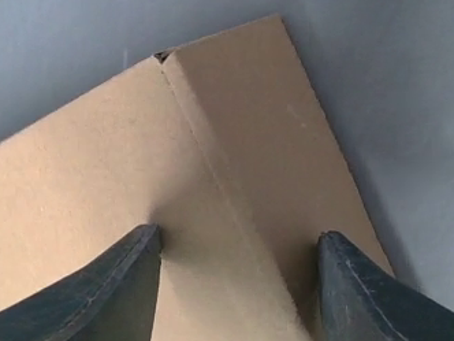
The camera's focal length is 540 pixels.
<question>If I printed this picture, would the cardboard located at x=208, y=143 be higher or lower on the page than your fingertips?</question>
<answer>higher</answer>
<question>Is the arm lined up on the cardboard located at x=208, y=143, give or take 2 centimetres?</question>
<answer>no</answer>
